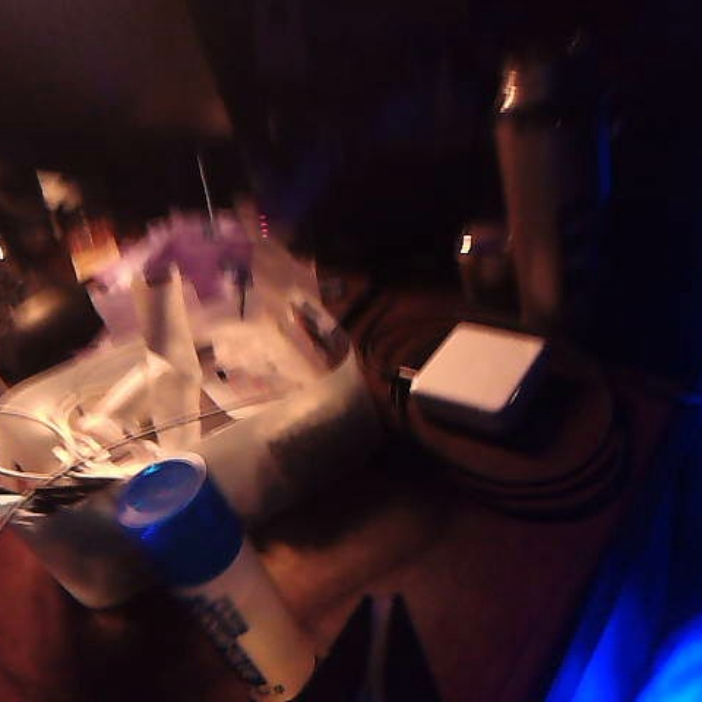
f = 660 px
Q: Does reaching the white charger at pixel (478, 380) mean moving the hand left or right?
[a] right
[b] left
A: [a]
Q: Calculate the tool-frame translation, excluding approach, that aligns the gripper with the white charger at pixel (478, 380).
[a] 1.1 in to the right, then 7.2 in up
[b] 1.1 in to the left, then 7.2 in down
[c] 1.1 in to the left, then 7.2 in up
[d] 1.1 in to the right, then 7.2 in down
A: [d]
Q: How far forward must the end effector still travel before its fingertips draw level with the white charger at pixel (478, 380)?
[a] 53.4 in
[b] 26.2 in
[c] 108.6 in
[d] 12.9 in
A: [d]
